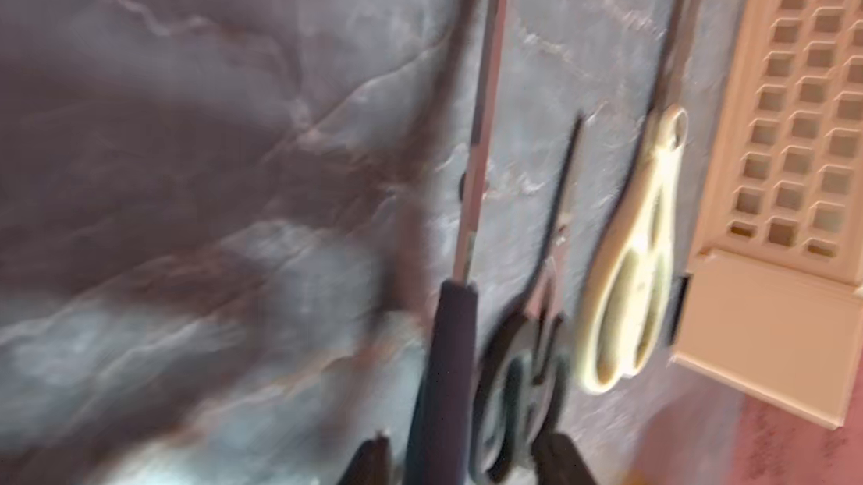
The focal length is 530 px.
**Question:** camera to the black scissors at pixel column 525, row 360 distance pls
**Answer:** approx. 17.3 centimetres

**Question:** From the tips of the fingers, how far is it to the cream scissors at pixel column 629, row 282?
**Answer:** approx. 15.2 centimetres

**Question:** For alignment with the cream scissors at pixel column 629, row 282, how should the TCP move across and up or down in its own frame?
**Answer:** 7.2 centimetres to the right and 5.9 centimetres down

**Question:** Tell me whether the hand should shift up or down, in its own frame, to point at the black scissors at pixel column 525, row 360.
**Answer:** down

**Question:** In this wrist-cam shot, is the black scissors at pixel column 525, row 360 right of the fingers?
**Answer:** yep

